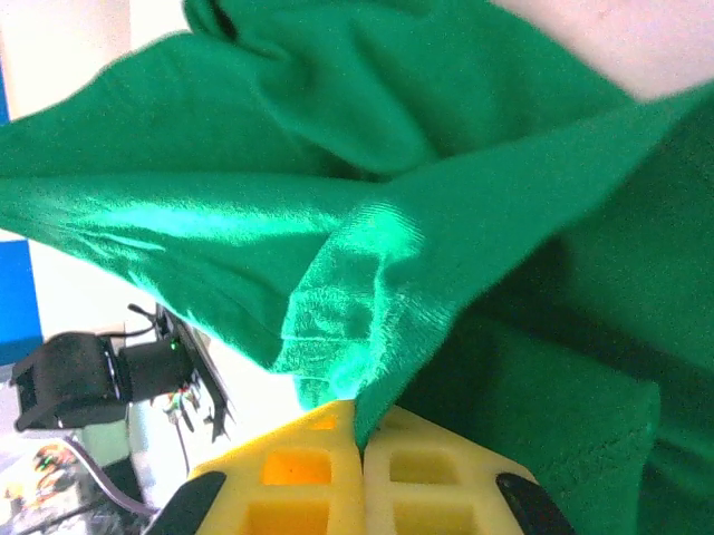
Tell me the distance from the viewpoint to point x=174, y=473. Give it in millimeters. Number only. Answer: 642
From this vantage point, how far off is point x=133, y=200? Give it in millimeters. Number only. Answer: 202
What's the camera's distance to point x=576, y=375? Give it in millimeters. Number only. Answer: 123
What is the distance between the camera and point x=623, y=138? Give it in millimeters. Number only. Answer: 104
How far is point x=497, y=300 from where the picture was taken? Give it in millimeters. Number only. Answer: 143
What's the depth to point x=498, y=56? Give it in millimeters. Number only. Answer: 140
